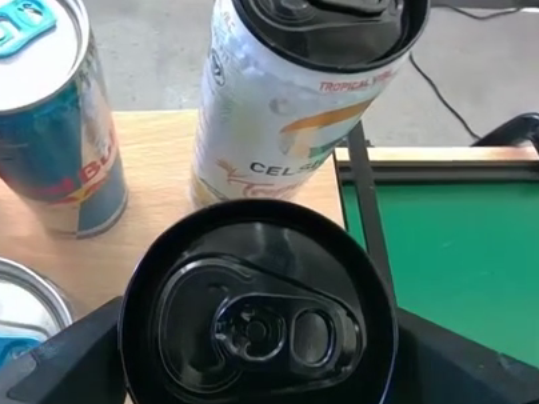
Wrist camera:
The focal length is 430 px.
Determine the vertical component, in the gripper camera image, of the white can at [294, 118]'s offset from the gripper's pointing line. (Unit: millimetres) Roughly is fine. Number only. Count down as positive.
-46
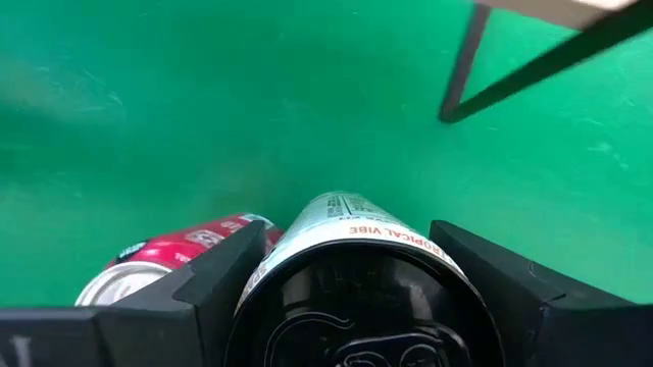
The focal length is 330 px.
Determine the vertical component, in the gripper camera image, of the thin black shelf leg at [464, 70]'s offset from the gripper's pointing line. (Unit: millimetres) Roughly is fine. Number only. Use signs: + is down.
-48
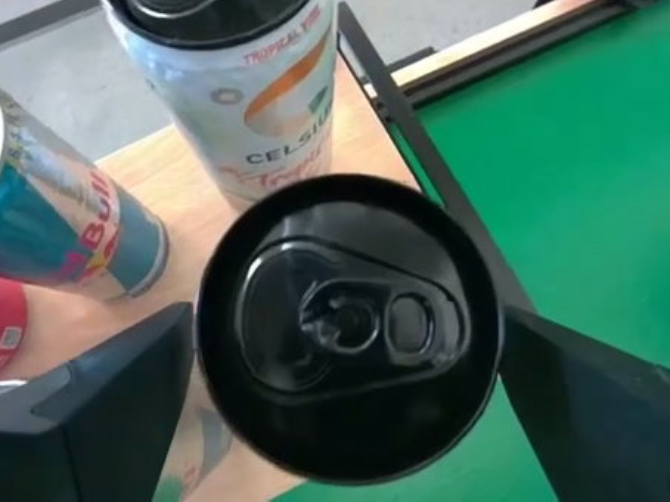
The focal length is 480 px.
Determine the vertical component, in the gripper camera image, of the blue Red Bull can at [3, 177]'s offset from the gripper's pointing line. (Unit: millimetres) Roughly is fine. Number only. Positive means down.
-29
